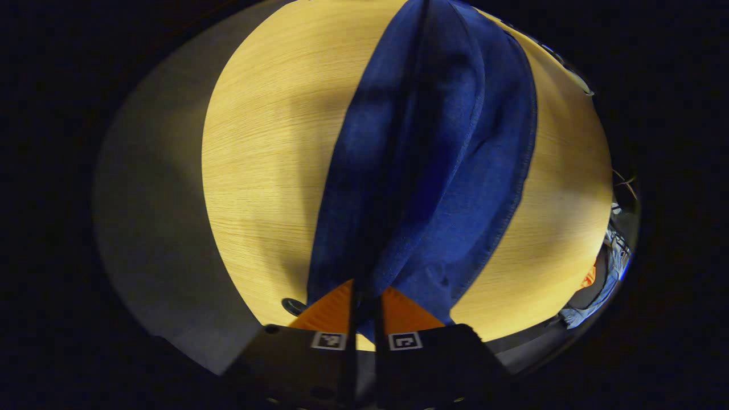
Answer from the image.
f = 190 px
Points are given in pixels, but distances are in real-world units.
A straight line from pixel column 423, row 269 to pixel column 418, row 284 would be 2 centimetres long.
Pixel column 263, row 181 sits 20 centimetres from the camera.
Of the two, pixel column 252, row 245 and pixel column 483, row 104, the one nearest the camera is pixel column 483, row 104.
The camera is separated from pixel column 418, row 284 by 17 centimetres.
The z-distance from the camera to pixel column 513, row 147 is 12 centimetres.
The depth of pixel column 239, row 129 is 18 centimetres.
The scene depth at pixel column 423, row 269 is 17 centimetres.
